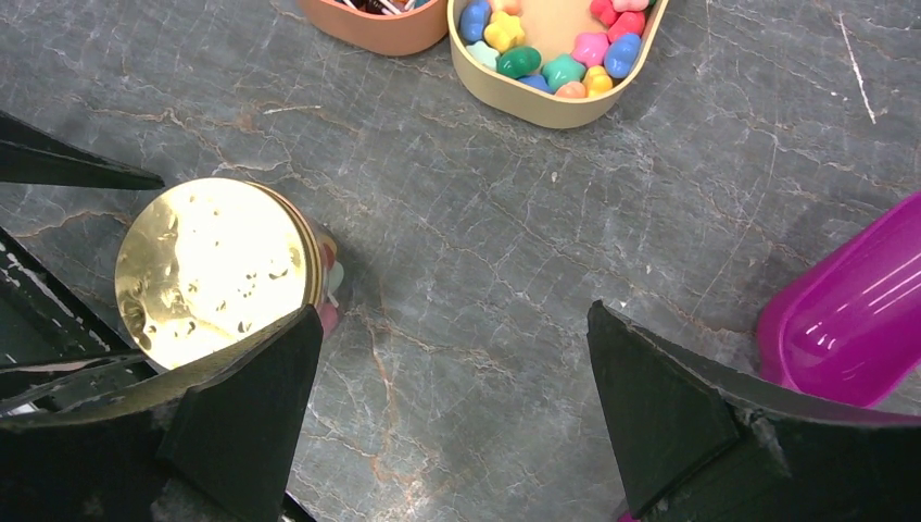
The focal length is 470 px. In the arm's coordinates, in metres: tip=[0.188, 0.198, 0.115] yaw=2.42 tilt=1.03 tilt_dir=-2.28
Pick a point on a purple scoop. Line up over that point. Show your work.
Purple scoop: at (839, 325)
Going straight down, the gripper lands at: (457, 322)
Gap right in the picture ≈ 0.188 m
Gap up in the picture ≈ -0.002 m
Picture right, in the arm's axes = (cos(yaw), sin(yaw)) = (cos(2.42), sin(2.42)) = (-0.751, 0.661)
Picture up, in the arm's axes = (-sin(yaw), cos(yaw)) = (-0.661, -0.751)
Move = gap right × picture right + gap up × picture up = 0.188 × (-0.751, 0.661) + (-0.002) × (-0.661, -0.751) = (-0.140, 0.126) m
Target = tip + move = (0.188, 0.198) + (-0.140, 0.126) = (0.048, 0.324) m
Length of the move = √((-0.140)² + 0.126²) = 0.188 m
Lined up already (within 0.02 m)? 0.188 ≥ 0.02, so no
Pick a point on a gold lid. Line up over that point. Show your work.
Gold lid: at (215, 269)
Going straight down, the gripper lands at: (457, 322)
Gap right in the picture ≈ -0.097 m
Gap up in the picture ≈ 0.019 m
Picture right, in the arm's axes = (cos(yaw), sin(yaw)) = (cos(2.42), sin(2.42)) = (-0.751, 0.661)
Picture up, in the arm's axes = (-sin(yaw), cos(yaw)) = (-0.661, -0.751)
Move = gap right × picture right + gap up × picture up = -0.097 × (-0.751, 0.661) + 0.019 × (-0.661, -0.751) = (0.060, -0.078) m
Target = tip + move = (0.188, 0.198) + (0.060, -0.078) = (0.248, 0.120) m
Length of the move = √(0.060² + (-0.078)²) = 0.098 m
Lined up already (within 0.02 m)? 0.098 ≥ 0.02, so no
